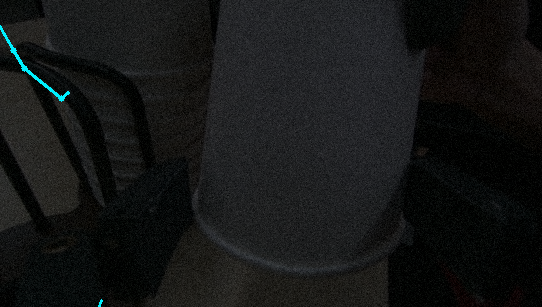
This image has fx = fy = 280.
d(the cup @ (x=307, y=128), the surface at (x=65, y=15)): 12.5 centimeters
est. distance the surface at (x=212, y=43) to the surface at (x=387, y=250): 14.9 centimeters
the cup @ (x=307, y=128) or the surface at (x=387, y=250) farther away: the surface at (x=387, y=250)
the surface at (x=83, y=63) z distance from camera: 12.4 centimeters
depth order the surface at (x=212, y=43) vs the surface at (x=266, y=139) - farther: the surface at (x=212, y=43)
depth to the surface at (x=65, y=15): 12.1 centimeters
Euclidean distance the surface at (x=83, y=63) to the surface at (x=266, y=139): 10.2 centimeters
